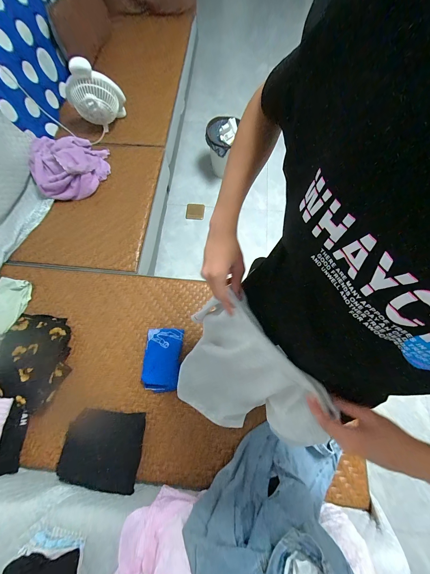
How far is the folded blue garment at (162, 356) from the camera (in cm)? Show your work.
Opposite edges: (166, 328), (157, 393)
Physical size ~ 23.0 cm
Size in pixels = sqrt((166 - 157)**2 + (393 - 328)**2) = 66 px
Focal length ~ 230 px
Distance from the camera = focal length * physical size / size in pixels = 230 * 23.0 / 66 = 80.2 cm
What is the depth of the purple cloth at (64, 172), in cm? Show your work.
Opposite edges: (29, 167), (110, 167)
Physical size ~ 36.2 cm
Size in pixels = 110 - 29 = 81 px
Distance from the camera = focal length * physical size / size in pixels = 230 * 36.2 / 81 = 102.8 cm
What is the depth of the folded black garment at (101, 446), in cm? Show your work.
Opposite edges: (105, 409), (93, 490)
Physical size ~ 25.5 cm
Size in pixels = sqrt((105 - 93)**2 + (490 - 409)**2) = 82 px
Distance from the camera = focal length * physical size / size in pixels = 230 * 25.5 / 82 = 71.5 cm
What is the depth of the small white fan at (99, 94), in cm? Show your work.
Opposite edges: (68, 66), (126, 114)
Physical size ~ 32.5 cm
Size in pixels = sqrt((126 - 68)**2 + (114 - 66)**2) = 75 px
Distance from the camera = focal length * physical size / size in pixels = 230 * 32.5 / 75 = 99.7 cm
